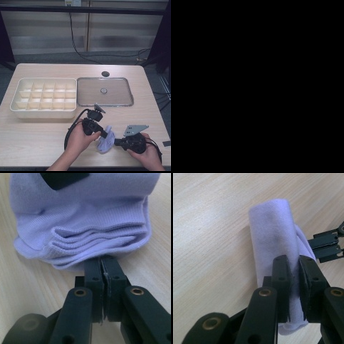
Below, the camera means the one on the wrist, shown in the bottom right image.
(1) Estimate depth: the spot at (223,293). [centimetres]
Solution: roughly 13.8 centimetres
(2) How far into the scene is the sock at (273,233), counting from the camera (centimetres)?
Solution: roughly 9.5 centimetres
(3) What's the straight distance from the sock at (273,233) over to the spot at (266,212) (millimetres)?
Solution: roughly 14 millimetres
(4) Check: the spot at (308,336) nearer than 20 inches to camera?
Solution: yep
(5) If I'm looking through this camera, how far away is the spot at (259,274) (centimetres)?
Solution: roughly 10.8 centimetres
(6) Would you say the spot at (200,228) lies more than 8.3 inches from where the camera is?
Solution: nope
